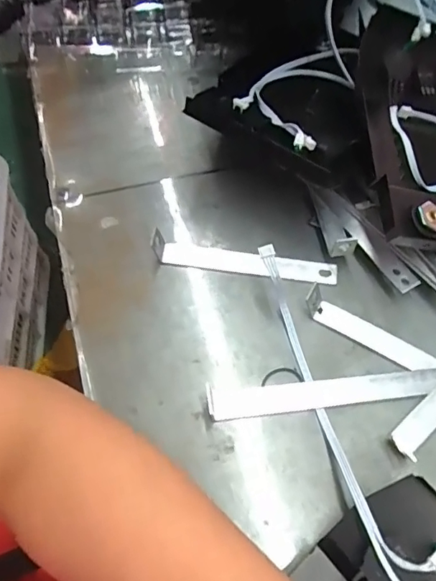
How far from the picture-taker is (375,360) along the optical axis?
1.210 feet

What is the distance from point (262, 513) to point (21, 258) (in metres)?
0.950

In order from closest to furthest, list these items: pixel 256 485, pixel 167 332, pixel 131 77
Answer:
pixel 256 485 < pixel 167 332 < pixel 131 77

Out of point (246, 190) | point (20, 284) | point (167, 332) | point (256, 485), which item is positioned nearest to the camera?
point (256, 485)

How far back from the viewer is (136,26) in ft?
1.681

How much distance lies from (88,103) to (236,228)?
270mm

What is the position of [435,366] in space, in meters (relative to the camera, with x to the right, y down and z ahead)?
(0.158, 0.055, 0.367)

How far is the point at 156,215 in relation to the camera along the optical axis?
17.02 inches

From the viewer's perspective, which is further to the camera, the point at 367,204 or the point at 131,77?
the point at 131,77

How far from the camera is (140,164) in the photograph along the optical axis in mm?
463

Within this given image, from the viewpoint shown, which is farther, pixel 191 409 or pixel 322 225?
pixel 322 225

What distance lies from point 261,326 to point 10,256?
2.854 feet

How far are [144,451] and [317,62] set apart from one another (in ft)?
1.227

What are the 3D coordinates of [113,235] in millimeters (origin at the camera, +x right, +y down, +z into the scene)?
(-87, -46, 426)

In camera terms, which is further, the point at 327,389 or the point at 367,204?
the point at 367,204

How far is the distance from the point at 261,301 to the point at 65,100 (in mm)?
347

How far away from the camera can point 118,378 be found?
1.213ft

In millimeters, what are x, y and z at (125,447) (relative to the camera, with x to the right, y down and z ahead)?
(-49, 84, 282)

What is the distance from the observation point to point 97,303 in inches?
15.98

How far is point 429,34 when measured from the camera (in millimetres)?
413

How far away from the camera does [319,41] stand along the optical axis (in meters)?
0.459

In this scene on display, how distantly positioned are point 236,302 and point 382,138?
0.175 meters

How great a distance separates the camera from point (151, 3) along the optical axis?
517mm
